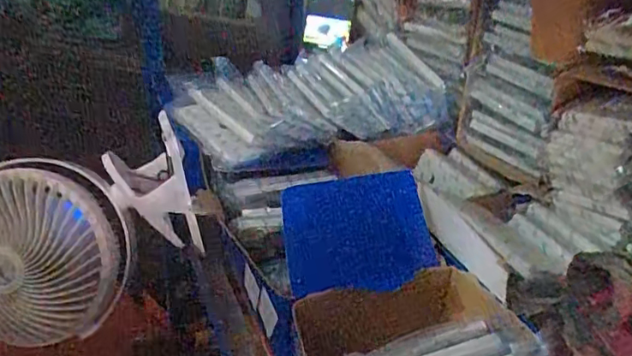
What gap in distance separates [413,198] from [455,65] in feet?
0.913

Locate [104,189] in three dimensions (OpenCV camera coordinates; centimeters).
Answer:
(-21.5, 1.2, 55.1)

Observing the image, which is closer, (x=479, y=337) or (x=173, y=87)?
(x=479, y=337)

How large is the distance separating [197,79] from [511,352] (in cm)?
43.7

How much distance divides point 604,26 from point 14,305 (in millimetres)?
588

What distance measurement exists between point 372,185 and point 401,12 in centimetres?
47.1

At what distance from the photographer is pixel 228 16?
0.979 metres

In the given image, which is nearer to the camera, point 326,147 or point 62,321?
point 62,321

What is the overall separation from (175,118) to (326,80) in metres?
0.186

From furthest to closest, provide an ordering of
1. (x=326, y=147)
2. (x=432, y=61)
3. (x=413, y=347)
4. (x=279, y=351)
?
1. (x=432, y=61)
2. (x=326, y=147)
3. (x=279, y=351)
4. (x=413, y=347)

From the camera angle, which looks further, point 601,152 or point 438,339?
point 601,152

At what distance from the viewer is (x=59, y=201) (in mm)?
525

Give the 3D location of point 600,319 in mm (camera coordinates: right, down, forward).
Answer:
(176, 87, 335)

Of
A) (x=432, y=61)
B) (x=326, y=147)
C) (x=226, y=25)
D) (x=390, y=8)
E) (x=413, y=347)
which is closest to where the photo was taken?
(x=413, y=347)

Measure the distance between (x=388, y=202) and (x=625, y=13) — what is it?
0.819 feet

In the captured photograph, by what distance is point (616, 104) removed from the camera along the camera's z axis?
1.469 feet

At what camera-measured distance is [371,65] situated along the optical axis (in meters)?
0.680

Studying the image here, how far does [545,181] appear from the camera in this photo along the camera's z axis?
54.0 centimetres

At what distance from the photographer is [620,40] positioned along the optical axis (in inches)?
17.79

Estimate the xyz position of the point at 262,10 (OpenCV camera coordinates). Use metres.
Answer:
(-0.104, -0.324, 1.052)

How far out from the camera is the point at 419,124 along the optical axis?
67.6 cm

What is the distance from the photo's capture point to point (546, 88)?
53.6cm

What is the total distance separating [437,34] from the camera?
0.710 meters
